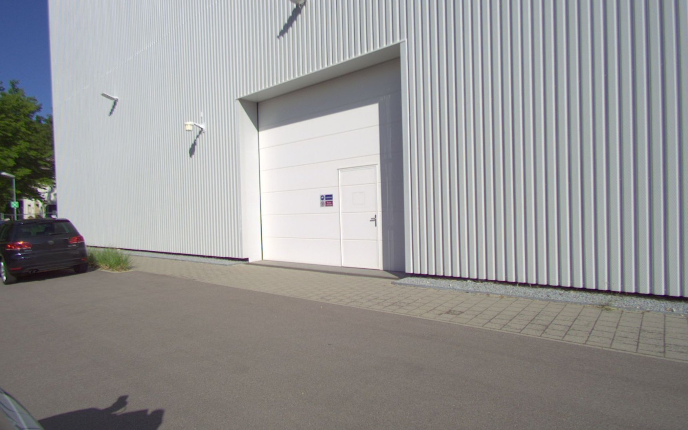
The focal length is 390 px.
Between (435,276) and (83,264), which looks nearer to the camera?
(435,276)

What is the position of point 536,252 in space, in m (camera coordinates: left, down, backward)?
(-2.90, 0.54, -6.04)

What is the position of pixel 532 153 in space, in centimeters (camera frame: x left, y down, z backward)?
(-284, -91, -604)

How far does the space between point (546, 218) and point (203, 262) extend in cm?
862

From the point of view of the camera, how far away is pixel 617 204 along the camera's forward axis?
5.39 m

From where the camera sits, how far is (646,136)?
5.22 metres

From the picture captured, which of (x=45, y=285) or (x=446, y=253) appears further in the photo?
(x=45, y=285)

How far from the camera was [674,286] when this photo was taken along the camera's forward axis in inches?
201

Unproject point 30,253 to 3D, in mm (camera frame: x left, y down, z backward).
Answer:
(7284, 873, -8764)

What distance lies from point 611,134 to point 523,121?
1133 millimetres

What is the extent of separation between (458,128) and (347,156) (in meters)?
2.95

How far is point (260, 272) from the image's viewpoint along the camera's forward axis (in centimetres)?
893

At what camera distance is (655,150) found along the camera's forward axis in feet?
17.1

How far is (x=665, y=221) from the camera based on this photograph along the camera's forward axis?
5.13 m

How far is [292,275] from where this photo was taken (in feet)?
27.9

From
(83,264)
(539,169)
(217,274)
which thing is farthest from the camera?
(83,264)

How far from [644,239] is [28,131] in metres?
42.7

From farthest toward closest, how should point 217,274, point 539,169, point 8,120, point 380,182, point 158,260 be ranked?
point 8,120
point 158,260
point 217,274
point 380,182
point 539,169

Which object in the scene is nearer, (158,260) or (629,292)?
(629,292)

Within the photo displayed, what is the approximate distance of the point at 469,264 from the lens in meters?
6.67

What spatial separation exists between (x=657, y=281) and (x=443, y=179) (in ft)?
10.5

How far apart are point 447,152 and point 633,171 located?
257cm

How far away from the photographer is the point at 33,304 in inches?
264
